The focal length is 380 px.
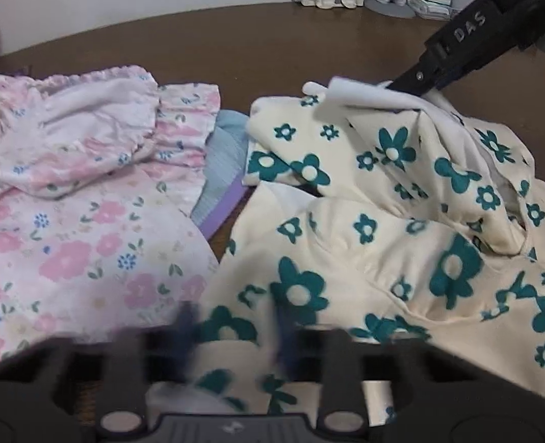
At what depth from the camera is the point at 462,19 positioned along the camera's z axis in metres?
0.157

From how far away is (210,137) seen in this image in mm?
276

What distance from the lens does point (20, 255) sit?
17.6 centimetres

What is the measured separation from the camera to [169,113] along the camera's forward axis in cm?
27.1

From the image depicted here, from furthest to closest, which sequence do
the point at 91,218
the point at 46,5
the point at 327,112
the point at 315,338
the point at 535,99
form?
the point at 46,5
the point at 535,99
the point at 327,112
the point at 91,218
the point at 315,338

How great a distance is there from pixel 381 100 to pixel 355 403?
17.9 centimetres

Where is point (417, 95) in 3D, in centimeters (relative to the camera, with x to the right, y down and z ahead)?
(8.9, -7.6, 21.0)

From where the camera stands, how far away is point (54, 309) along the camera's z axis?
16.8 centimetres

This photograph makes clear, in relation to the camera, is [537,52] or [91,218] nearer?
[91,218]

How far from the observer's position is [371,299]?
0.590ft

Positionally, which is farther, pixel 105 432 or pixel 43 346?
pixel 43 346

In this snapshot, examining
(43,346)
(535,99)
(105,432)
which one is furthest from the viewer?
(535,99)

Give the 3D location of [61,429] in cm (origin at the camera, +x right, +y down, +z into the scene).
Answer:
(-3.5, 3.6, 5.0)

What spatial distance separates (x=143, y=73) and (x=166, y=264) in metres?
0.162

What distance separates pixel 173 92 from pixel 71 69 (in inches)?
8.50

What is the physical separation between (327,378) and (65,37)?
1.993ft

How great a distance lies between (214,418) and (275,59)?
393mm

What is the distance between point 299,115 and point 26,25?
52.2 centimetres

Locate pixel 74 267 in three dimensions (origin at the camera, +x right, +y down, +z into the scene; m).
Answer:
(-0.105, 0.025, 0.182)

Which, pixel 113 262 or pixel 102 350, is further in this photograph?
pixel 113 262

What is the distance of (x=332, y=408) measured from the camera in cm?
6.6

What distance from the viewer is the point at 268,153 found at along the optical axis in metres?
0.249

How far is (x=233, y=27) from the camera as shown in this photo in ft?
1.495
